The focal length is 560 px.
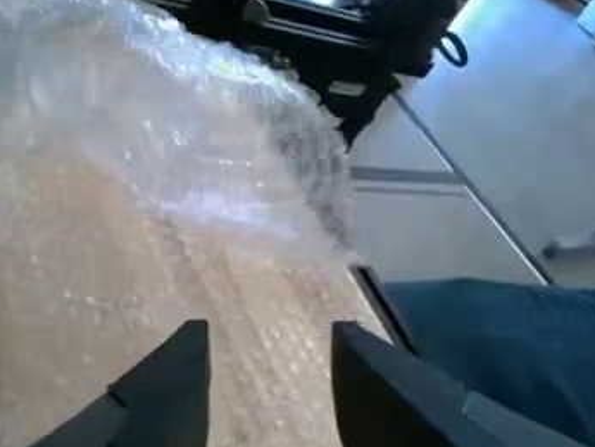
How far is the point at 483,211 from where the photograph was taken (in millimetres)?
2418

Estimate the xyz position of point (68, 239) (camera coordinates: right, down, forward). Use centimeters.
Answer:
(-11.2, 0.7, 26.0)

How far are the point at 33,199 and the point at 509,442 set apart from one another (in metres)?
0.258

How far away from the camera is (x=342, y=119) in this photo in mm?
615

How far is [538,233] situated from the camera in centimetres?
241.4

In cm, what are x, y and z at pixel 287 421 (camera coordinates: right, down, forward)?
(-0.5, 9.0, 25.1)

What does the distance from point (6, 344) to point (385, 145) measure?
2.292m

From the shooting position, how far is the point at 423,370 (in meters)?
0.085

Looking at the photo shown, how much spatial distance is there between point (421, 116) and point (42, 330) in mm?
2665

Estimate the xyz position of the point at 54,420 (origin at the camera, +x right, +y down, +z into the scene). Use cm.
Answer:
(-9.2, 7.4, 19.8)

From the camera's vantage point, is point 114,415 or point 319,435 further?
point 319,435

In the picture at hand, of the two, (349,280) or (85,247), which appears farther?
(349,280)

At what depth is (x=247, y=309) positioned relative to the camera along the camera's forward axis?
28.7cm

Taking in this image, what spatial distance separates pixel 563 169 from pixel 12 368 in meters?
3.157

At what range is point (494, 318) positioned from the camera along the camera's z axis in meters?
0.516

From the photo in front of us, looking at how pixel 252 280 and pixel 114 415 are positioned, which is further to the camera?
pixel 252 280

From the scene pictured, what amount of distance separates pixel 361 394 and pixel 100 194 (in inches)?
9.36

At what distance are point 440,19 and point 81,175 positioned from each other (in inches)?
16.83

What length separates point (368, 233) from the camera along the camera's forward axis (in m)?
1.891

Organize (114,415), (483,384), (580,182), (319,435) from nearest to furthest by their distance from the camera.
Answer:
(114,415) → (319,435) → (483,384) → (580,182)

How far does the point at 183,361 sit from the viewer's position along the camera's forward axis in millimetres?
82

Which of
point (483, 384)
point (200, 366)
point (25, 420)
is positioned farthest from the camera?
point (483, 384)

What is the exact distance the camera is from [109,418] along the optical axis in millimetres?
63
